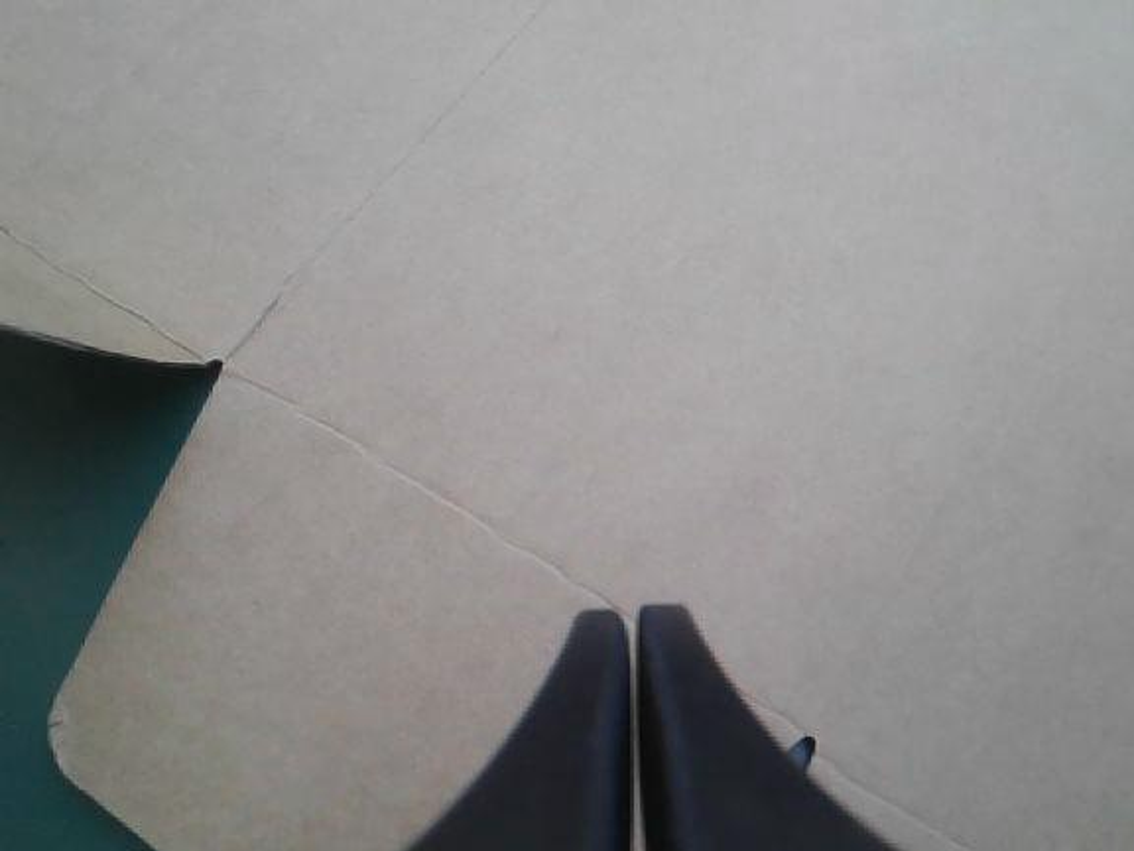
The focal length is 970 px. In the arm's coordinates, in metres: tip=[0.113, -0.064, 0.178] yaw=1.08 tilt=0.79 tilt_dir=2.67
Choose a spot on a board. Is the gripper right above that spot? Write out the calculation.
Board: at (790, 296)
Going straight down, the gripper lands at: (644, 769)
Error right in the image ≈ 0.045 m
Error up in the image ≈ 0.124 m
Image right, in the arm's axes = (cos(yaw), sin(yaw)) = (cos(1.08), sin(1.08)) = (0.471, 0.882)
Image up, in the arm's axes = (-sin(yaw), cos(yaw)) = (-0.882, 0.471)
Move = error right × image right + error up × image up = 0.045 × (0.471, 0.882) + 0.124 × (-0.882, 0.471) = (-0.088, 0.098) m
New position = tip + move = (0.113, -0.064) + (-0.088, 0.098) = (0.025, 0.034) m
Length of the move = √((-0.088)² + 0.098²) = 0.132 m
Lined up (within 0.02 m)? 0.132 ≥ 0.02, so no
